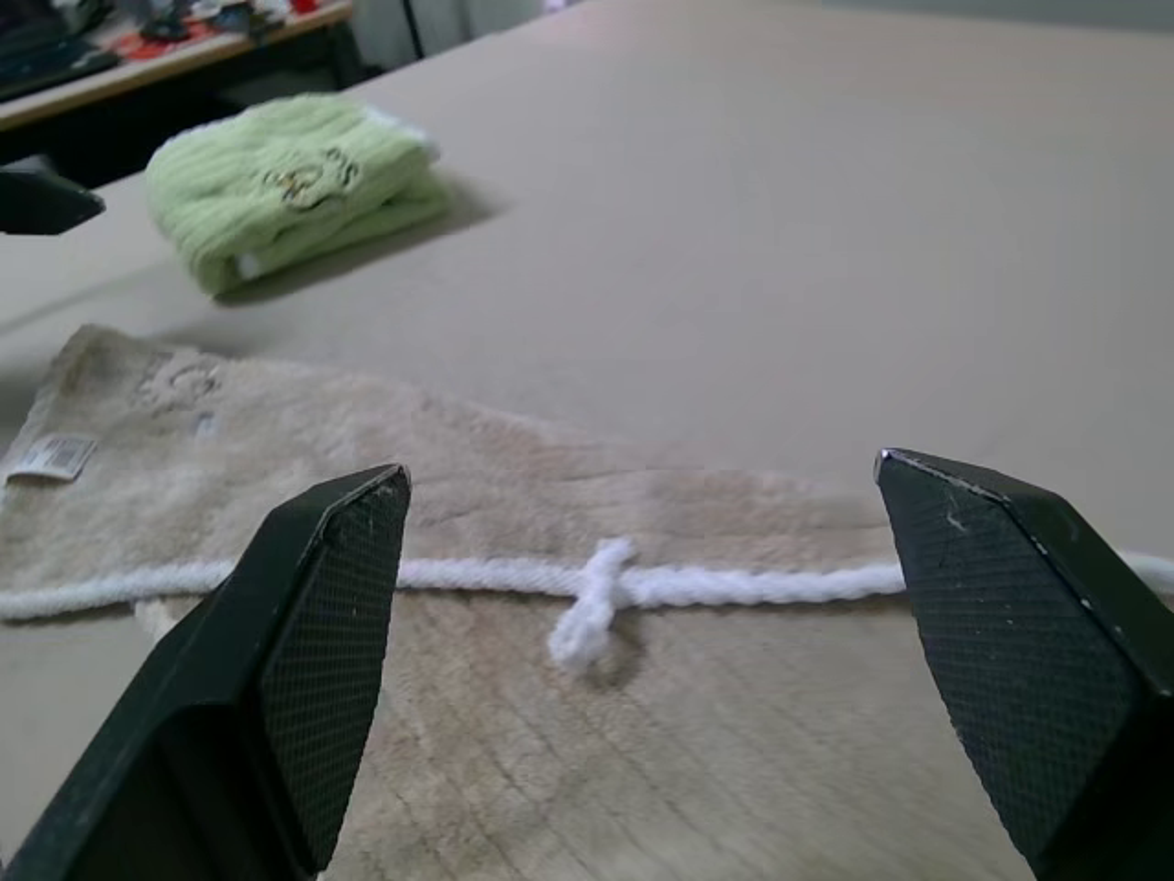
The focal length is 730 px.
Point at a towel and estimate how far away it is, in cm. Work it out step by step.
Pixel: (270, 188)
Edge pixels: (161, 227), (422, 135)
Apparent span = √((422 − 161)² + (227 − 135)²) = 277 px
Real span ≈ 15.7 cm
Depth = focal length × real span ÷ apparent span = 730 × 15.7 ÷ 277 = 41.4 cm
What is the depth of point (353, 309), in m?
0.383
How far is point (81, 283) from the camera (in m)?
0.458
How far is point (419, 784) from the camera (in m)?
0.180
